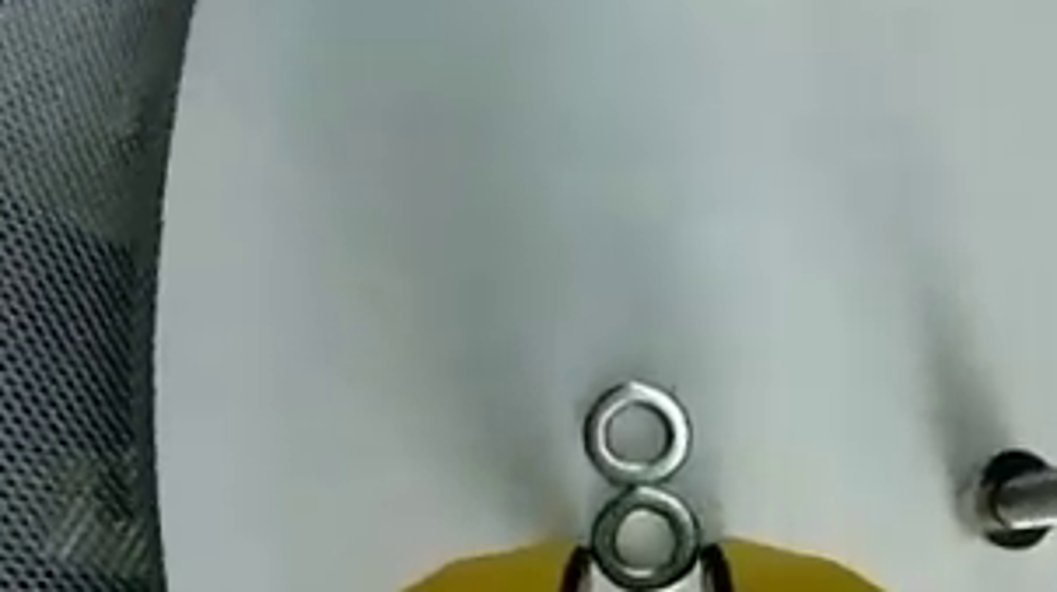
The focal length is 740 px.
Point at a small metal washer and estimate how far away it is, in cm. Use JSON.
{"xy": [631, 394], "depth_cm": 13.4}
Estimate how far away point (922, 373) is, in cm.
13.4
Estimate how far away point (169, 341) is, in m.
0.141
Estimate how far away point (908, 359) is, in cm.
13.6
